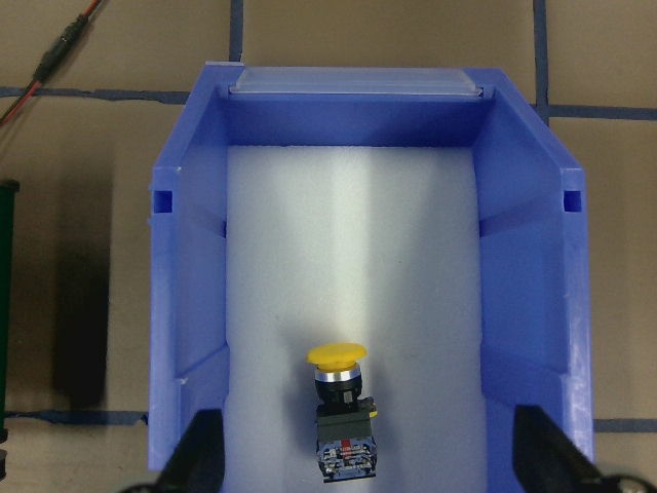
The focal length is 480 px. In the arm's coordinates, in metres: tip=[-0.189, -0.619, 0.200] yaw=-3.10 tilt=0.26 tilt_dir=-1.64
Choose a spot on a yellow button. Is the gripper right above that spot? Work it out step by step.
Yellow button: at (339, 356)
Going straight down, the gripper lands at: (345, 374)
Gap right in the image ~ -0.004 m
Gap up in the image ~ 0.010 m
Image right, in the arm's axes = (cos(yaw), sin(yaw)) = (cos(-3.10), sin(-3.10)) = (-0.999, -0.042)
Image up, in the arm's axes = (-sin(yaw), cos(yaw)) = (0.042, -0.999)
Move = gap right * image right + gap up * image up = -0.004 * (-0.999, -0.042) + 0.010 * (0.042, -0.999) = (0.004, -0.010) m
New position = tip + move = (-0.189, -0.619) + (0.004, -0.010) = (-0.185, -0.629) m
Distance to move = sqrt(0.004**2 + (-0.010)**2) = 0.011 m
Lined up (within 0.02 m)? 0.011 < 0.02, so yes
